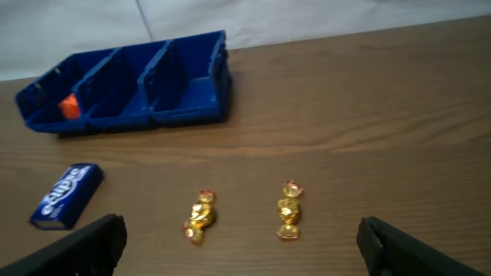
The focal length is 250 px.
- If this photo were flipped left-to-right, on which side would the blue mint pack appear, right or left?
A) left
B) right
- B
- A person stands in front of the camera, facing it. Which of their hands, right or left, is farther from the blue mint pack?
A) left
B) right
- A
